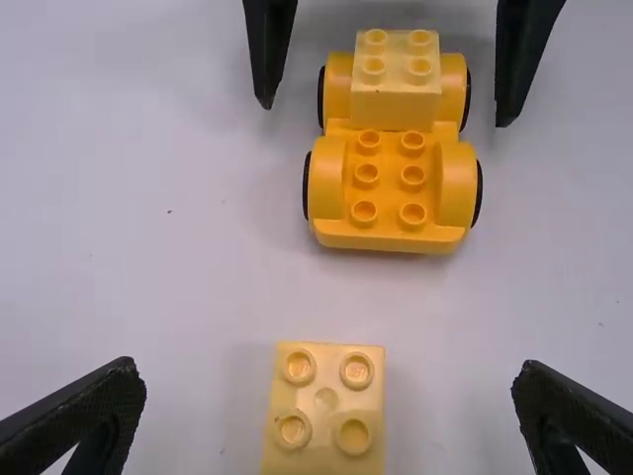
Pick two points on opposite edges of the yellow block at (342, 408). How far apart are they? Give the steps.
True span ≈ 3.0 cm
Edges: (270, 408), (383, 408)
Span in the image = 383 − 270 = 113 px
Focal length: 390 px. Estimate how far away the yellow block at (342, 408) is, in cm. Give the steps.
Depth = focal length × true span / span in the image = 390 × 3.0 / 113 = 10.4 cm
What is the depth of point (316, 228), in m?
0.133
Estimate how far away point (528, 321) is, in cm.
13.2
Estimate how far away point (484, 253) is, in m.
0.145
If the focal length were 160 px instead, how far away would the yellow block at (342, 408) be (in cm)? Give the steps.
Depth = focal length × true span / span in the image = 160 × 3.0 / 113 = 4.2 cm
